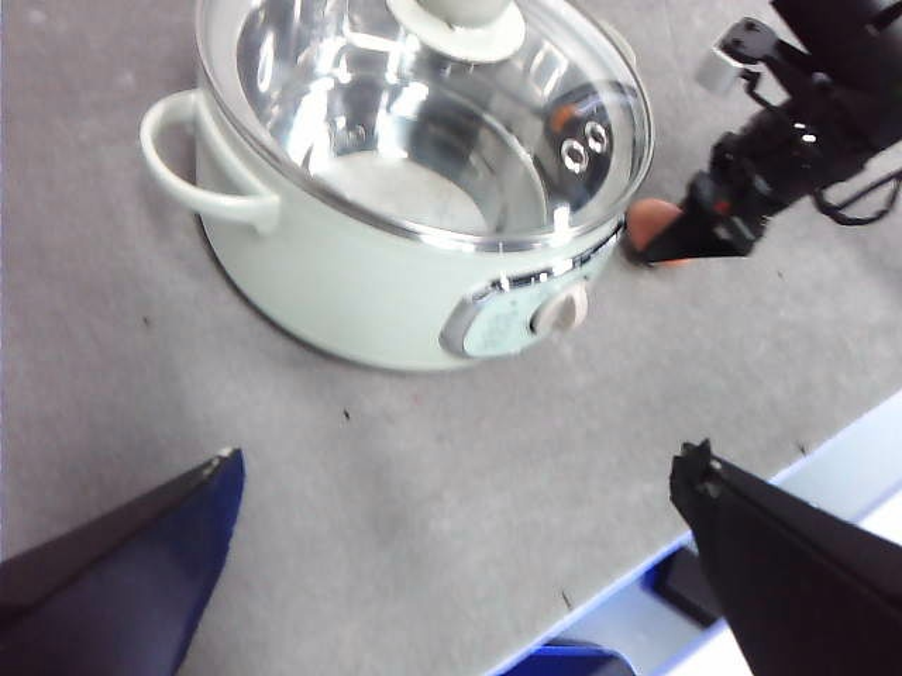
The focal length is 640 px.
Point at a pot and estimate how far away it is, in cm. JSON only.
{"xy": [417, 179], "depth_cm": 46.8}
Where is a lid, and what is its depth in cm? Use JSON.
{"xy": [517, 151], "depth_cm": 44.8}
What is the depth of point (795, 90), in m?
0.36
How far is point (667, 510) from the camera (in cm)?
40.0
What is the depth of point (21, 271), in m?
0.36
